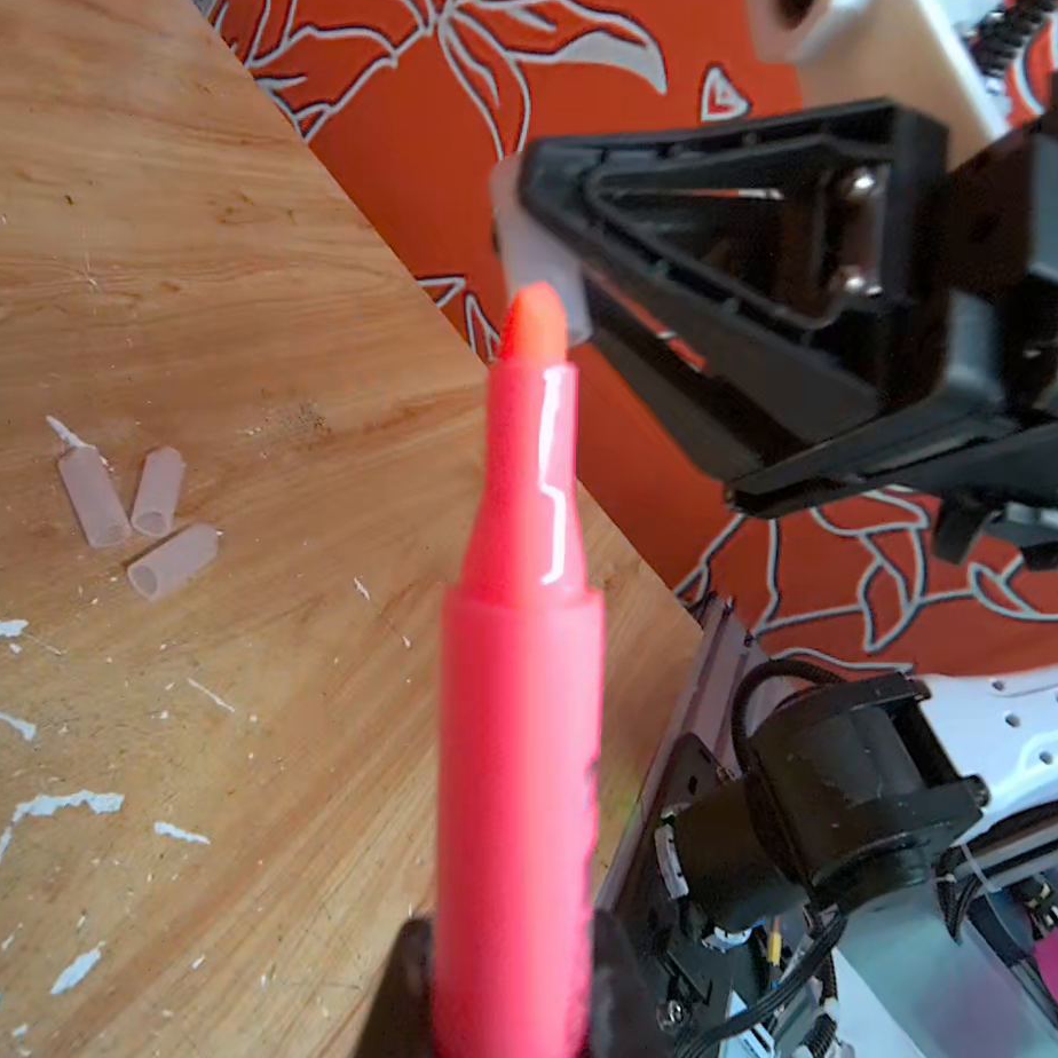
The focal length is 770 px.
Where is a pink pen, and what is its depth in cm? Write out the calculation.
Pixel: (516, 764)
Edge pixels: (441, 756), (598, 761)
Span in the image = sqrt((598 - 441)^2 + (761 - 756)^2) = 157 px
Actual span ≈ 1.4 cm
Depth = focal length * actual span / span in the image = 770 * 1.4 / 157 = 6.9 cm
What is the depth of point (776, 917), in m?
0.383
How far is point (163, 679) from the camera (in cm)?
28.2
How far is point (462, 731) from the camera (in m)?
0.066
